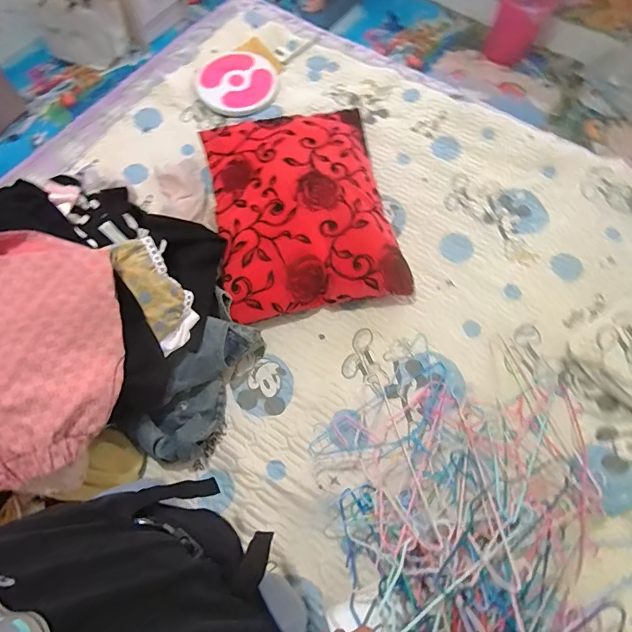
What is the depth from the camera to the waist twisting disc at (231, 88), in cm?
139.1
